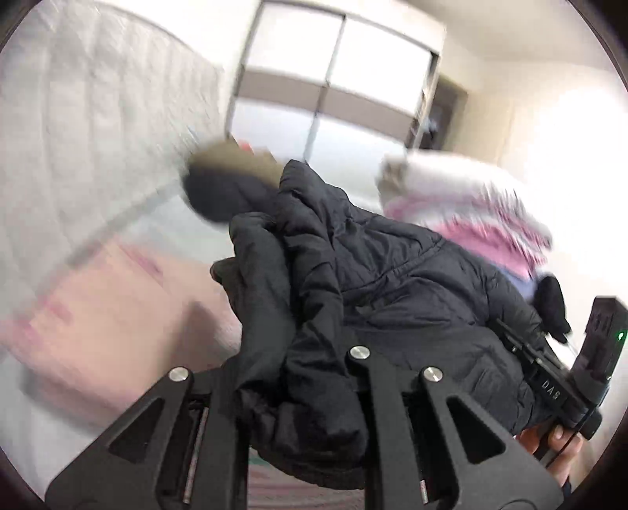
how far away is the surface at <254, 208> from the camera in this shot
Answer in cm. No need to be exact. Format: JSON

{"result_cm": 80}

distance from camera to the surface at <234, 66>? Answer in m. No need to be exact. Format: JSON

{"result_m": 1.47}

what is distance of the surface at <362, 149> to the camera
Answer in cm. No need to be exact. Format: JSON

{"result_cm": 202}

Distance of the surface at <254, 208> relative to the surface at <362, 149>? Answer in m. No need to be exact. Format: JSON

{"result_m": 1.61}

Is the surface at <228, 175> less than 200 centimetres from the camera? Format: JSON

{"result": true}

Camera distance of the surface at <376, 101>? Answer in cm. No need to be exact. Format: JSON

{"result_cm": 178}

